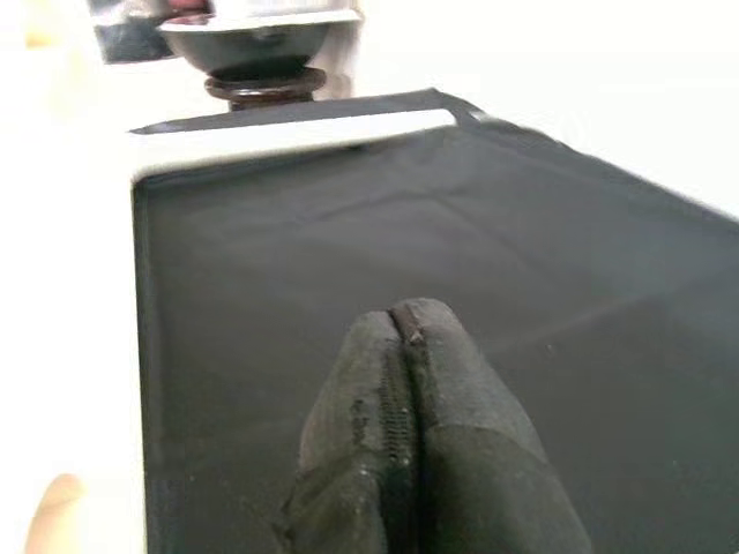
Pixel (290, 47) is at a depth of 35.4 inches.
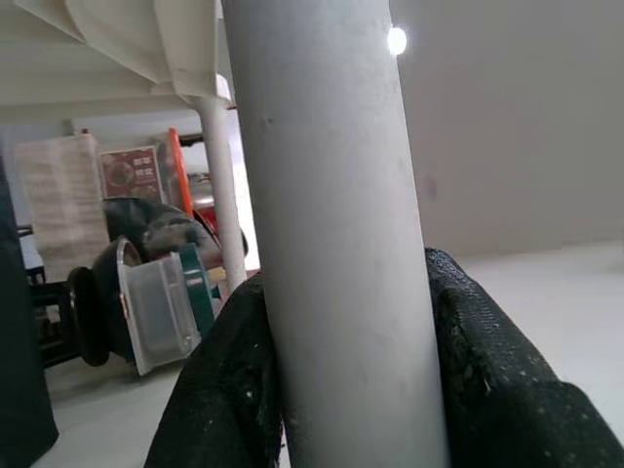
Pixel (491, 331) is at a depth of 2.4 inches.
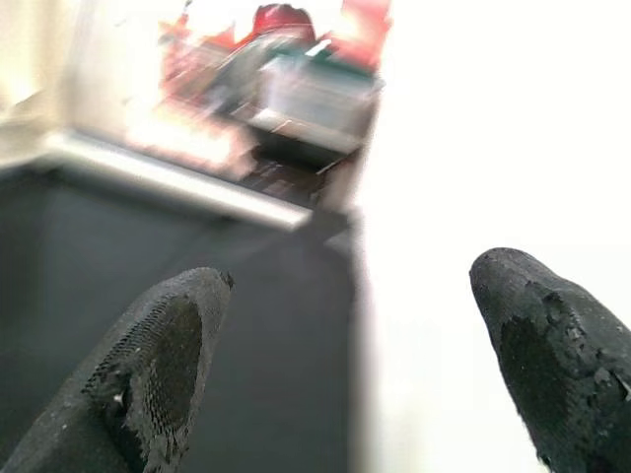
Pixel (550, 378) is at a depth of 2.6 inches.
